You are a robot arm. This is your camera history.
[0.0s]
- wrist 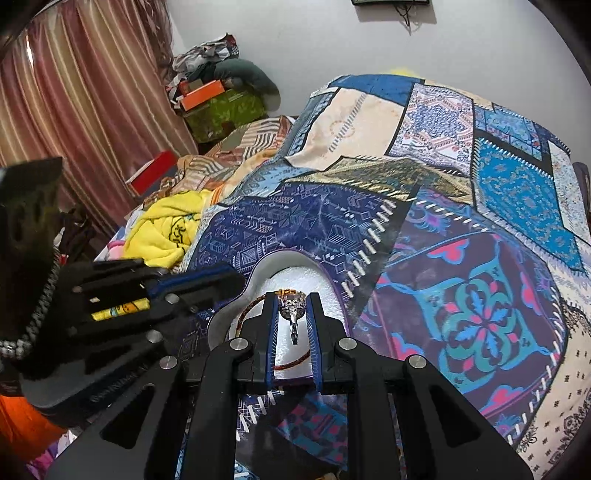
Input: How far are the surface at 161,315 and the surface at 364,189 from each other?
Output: 20.2 cm
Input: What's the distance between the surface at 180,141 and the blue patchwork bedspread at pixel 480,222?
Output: 185.7 cm
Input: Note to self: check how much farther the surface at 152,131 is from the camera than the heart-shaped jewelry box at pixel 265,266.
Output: 117.5 cm
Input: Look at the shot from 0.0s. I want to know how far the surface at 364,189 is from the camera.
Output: 21.4 cm
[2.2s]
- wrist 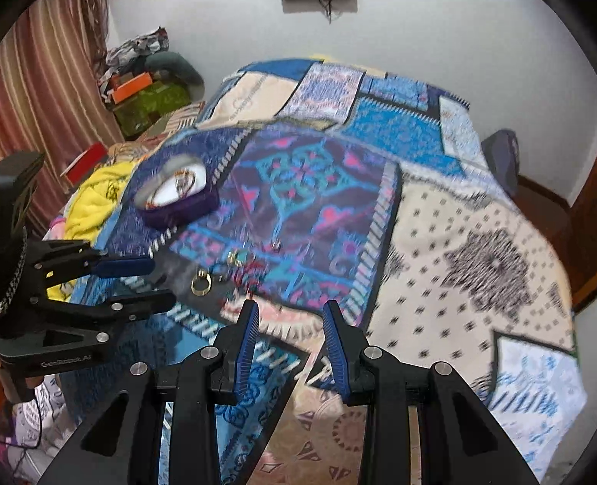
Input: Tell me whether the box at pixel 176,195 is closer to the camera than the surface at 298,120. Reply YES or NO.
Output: YES
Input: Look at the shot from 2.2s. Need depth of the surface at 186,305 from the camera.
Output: 18.1 cm
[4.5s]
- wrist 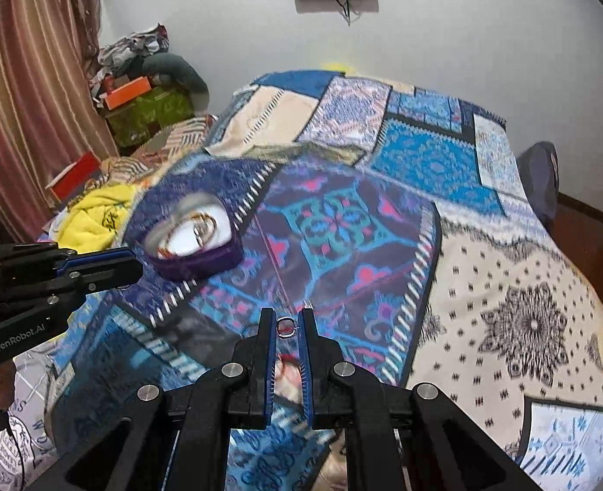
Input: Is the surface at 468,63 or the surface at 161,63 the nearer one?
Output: the surface at 468,63
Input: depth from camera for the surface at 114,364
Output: 17.9 cm
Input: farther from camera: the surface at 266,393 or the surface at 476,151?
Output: the surface at 476,151
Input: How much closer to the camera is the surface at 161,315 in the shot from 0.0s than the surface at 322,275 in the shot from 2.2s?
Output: 11.0 cm
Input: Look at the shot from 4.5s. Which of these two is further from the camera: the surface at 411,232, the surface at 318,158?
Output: the surface at 318,158
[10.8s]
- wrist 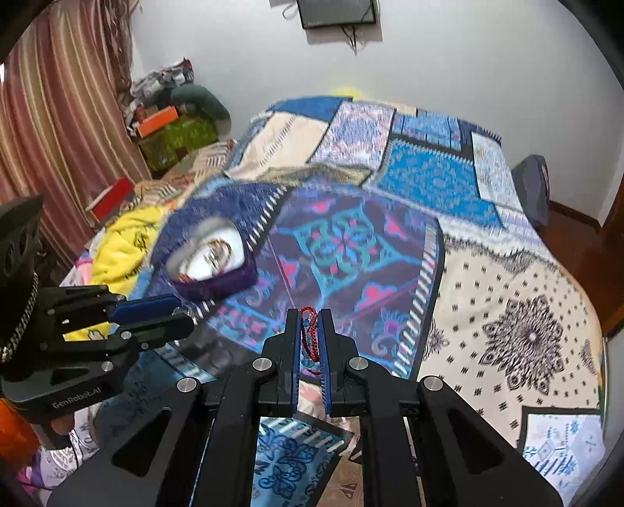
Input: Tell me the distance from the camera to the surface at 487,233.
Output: 28.4 cm
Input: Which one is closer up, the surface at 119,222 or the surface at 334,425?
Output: the surface at 334,425
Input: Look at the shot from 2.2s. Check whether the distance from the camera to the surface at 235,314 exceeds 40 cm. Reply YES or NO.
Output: NO
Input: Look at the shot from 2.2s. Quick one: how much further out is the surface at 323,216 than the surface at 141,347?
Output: 7.8 cm
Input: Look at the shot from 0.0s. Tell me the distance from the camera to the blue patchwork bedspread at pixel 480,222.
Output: 16.3 cm
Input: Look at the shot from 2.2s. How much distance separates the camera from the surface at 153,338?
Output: 15.6 cm
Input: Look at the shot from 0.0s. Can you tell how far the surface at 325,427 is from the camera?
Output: 11.4 cm
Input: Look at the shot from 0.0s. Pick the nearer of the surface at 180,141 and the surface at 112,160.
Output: the surface at 112,160
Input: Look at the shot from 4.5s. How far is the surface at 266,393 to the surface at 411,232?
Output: 22.3 cm
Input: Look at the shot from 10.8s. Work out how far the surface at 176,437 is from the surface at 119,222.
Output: 61.3 cm
